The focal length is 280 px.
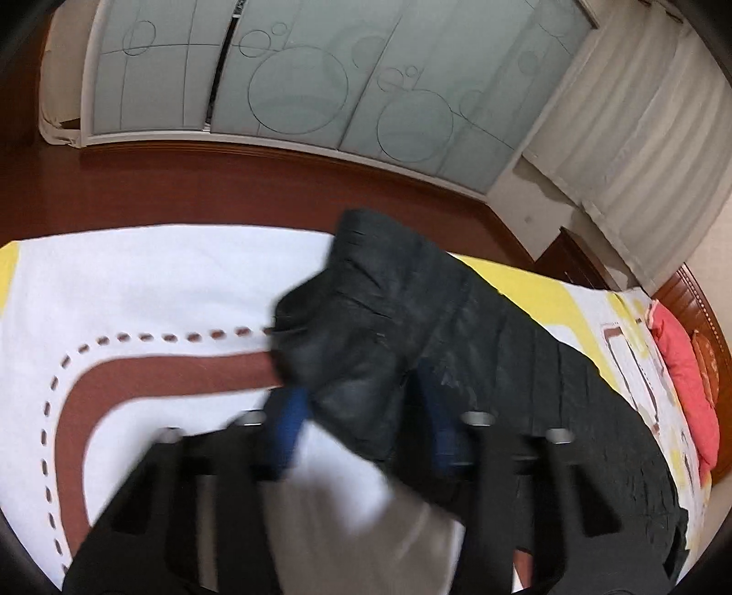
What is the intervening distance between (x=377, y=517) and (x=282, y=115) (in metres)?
1.543

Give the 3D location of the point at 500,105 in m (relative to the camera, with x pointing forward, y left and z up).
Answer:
(1.386, -0.887, 1.260)

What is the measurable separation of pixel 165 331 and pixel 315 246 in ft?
0.325

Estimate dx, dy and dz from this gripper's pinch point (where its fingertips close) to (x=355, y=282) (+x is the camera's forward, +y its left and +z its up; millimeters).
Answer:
(1, 5, 41)

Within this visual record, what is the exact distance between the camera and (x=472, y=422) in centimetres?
7.2

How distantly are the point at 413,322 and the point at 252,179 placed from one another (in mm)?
1302

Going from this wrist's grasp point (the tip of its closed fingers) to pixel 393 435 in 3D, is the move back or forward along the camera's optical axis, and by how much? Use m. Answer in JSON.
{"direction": "back", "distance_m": 0.029}

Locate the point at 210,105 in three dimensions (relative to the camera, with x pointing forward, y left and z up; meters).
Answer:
(1.002, 0.774, 0.951)

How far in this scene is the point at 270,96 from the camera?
1060 mm

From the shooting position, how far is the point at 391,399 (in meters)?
0.109

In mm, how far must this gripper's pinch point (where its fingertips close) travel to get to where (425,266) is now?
73

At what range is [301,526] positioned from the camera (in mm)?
73

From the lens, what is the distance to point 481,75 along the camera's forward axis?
1.189m

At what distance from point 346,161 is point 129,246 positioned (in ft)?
5.262

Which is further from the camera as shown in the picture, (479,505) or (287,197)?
(287,197)

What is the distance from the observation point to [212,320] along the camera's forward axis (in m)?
0.111

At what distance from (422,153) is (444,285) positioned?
1.721 metres

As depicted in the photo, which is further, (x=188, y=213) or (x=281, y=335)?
(x=188, y=213)

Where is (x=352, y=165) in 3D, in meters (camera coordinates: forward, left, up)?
(1.548, 0.076, 0.779)

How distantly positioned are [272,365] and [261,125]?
1.488 meters

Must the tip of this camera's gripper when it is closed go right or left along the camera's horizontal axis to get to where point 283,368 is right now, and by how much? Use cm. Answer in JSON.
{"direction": "left", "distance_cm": 3.3}

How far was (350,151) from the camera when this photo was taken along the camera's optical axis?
1475mm

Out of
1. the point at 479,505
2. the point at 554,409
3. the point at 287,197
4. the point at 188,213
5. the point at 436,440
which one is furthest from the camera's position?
the point at 287,197

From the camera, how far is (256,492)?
48 mm

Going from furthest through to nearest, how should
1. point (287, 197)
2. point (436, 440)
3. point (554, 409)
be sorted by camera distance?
point (287, 197) > point (554, 409) > point (436, 440)

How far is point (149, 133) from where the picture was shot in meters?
0.940
